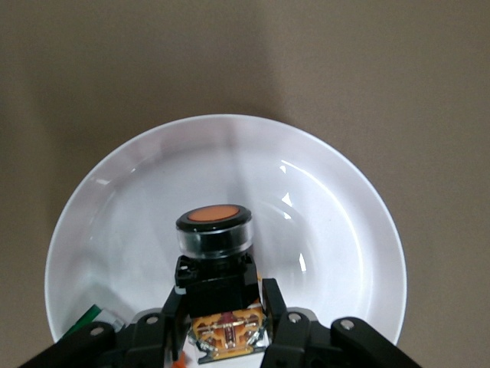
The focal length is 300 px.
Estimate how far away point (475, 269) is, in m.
0.172
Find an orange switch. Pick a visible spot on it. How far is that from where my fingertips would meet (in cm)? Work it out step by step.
Where the fingertips would meet: pixel (227, 293), depth ≈ 16.4 cm
Orange switch: pixel (216, 254), depth ≈ 12.3 cm
Forward = object depth - fingertip depth = 12.3 - 16.4 = -4.1 cm
Right of the fingertips ≈ -0.2 cm
Down from the fingertips ≈ -3.1 cm
Distance = √(forward² + right² + down²) = √((-4.1)² + (-0.2)² + (-3.1)²) = 5.1 cm
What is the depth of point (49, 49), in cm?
15.3
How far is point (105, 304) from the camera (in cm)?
16.0
